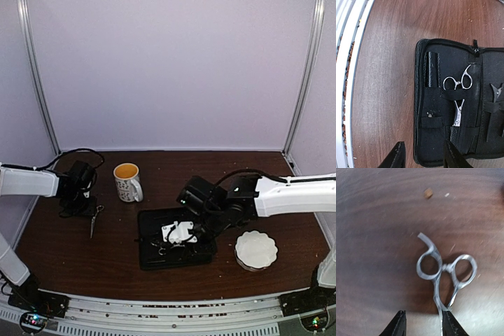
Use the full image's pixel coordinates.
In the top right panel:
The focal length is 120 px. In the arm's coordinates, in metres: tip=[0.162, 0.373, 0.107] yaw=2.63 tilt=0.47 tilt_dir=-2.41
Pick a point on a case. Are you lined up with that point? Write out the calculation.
Case: pixel (497, 62)
Going straight down, the gripper lands at: (415, 120)
Offset right in the image ≈ 0.154 m
Offset up in the image ≈ 0.092 m
Image right, in the arm's axes = (cos(yaw), sin(yaw)) = (cos(2.63), sin(2.63)) = (-0.872, 0.490)
Image up, in the arm's axes = (-sin(yaw), cos(yaw)) = (-0.490, -0.872)
Move = offset right × image right + offset up × image up = 0.154 × (-0.872, 0.490) + 0.092 × (-0.490, -0.872) = (-0.179, -0.005) m
Goal = tip + move = (0.162, 0.373) + (-0.179, -0.005) = (-0.017, 0.368) m
Length of the move = √((-0.179)² + (-0.005)²) = 0.179 m
Lined up (within 0.02 m)? 0.179 ≥ 0.02, so no
